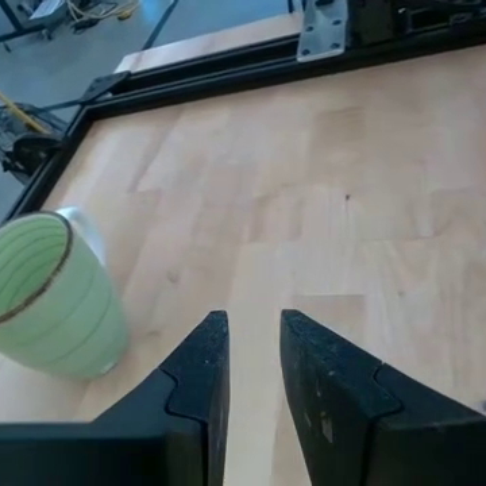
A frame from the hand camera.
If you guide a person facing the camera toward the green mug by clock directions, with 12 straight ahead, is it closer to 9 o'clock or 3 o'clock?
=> 3 o'clock
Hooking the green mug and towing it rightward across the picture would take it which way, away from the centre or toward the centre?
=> Toward the centre
